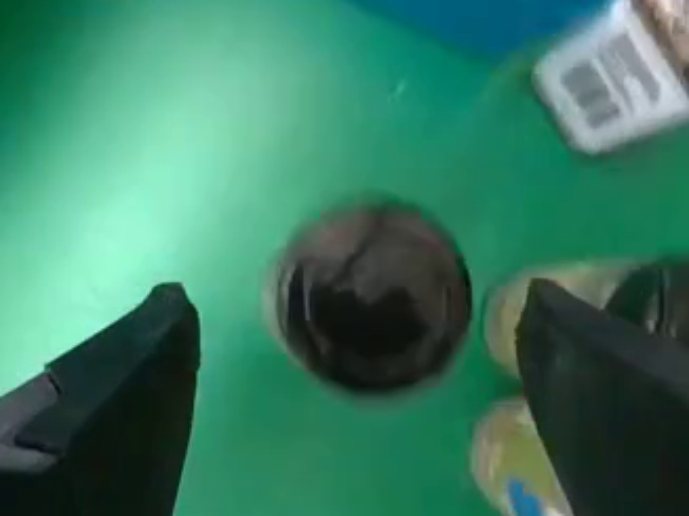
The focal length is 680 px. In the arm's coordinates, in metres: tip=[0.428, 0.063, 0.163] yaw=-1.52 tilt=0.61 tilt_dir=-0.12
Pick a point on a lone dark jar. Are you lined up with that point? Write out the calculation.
Lone dark jar: pixel (373, 298)
Where the gripper would land, going straight down: (321, 332)
Offset right in the image ≈ 0.011 m
Offset up in the image ≈ 0.007 m
Image right, in the arm's axes = (cos(yaw), sin(yaw)) = (cos(-1.52), sin(-1.52)) = (0.051, -0.999)
Image up, in the arm's axes = (-sin(yaw), cos(yaw)) = (0.999, 0.051)
Move = offset right × image right + offset up × image up = 0.011 × (0.051, -0.999) + 0.007 × (0.999, 0.051) = (0.008, -0.011) m
Target = tip + move = (0.428, 0.063) + (0.008, -0.011) = (0.436, 0.052) m
Distance to move = √(0.008² + (-0.011)²) = 0.014 m
Lined up (within 0.02 m)? 0.014 < 0.02, so yes
